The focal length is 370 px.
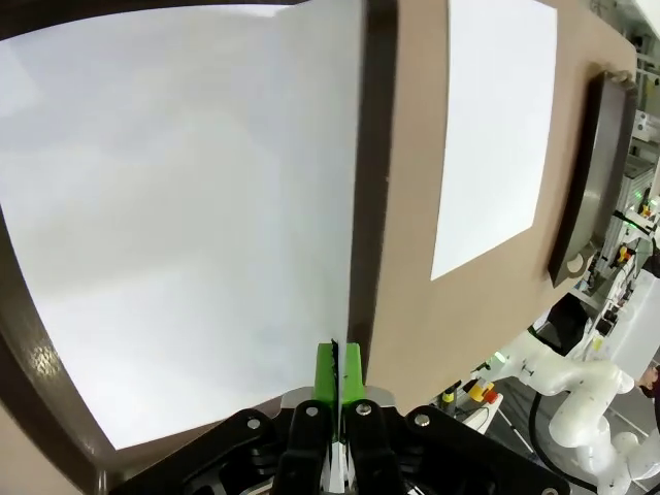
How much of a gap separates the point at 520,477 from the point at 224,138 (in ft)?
0.67

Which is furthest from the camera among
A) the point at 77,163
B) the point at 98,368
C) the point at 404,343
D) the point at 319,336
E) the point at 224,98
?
the point at 404,343

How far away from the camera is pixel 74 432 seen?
0.21 meters

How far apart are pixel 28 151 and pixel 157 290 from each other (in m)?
0.12

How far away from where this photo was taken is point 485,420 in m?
1.12

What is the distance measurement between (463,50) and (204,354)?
318mm

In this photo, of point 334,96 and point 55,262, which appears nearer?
point 55,262

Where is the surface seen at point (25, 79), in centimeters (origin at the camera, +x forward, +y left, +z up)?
(12.3, 14.6, 8.1)

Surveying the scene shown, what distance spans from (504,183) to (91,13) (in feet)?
1.34

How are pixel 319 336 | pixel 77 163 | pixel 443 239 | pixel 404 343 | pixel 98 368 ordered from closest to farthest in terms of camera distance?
1. pixel 77 163
2. pixel 98 368
3. pixel 319 336
4. pixel 443 239
5. pixel 404 343

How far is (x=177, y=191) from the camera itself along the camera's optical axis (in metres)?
0.20

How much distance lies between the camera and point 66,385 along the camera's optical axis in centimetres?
19.9

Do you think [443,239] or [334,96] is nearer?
[334,96]

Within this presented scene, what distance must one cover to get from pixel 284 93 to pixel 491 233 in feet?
1.02

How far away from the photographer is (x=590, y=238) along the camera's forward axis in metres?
0.70

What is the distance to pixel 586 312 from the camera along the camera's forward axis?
2130mm

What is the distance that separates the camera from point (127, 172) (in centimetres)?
17.5

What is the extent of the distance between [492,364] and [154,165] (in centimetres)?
96.1

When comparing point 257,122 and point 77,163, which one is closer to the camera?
point 77,163

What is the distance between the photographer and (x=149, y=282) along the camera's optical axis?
0.683 ft

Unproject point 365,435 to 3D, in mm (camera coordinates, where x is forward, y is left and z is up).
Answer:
(87, -10, -49)

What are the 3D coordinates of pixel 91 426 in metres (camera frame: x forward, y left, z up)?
(0.222, 0.183, -0.139)

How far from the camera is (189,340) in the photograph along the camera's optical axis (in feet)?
0.80
